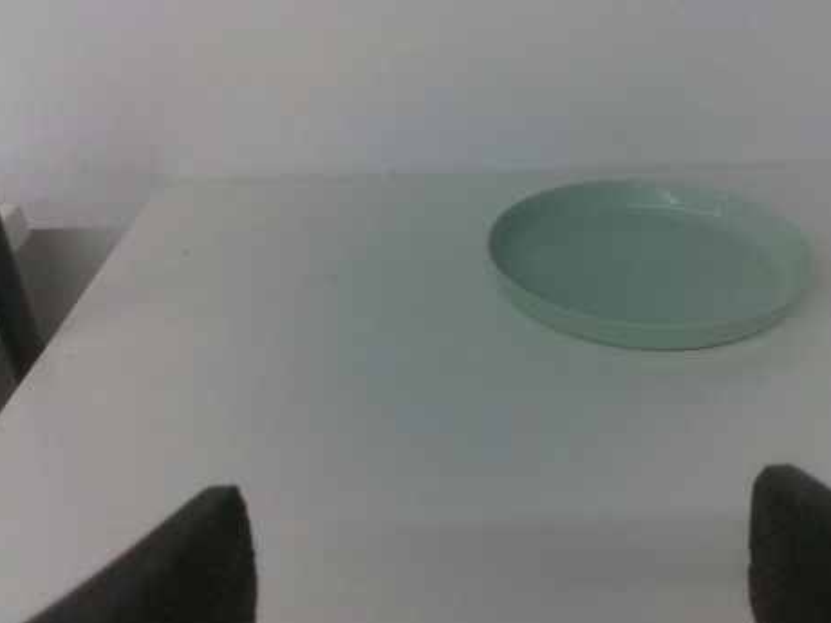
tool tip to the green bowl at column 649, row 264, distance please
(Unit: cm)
I'd put it at 39.9 cm.

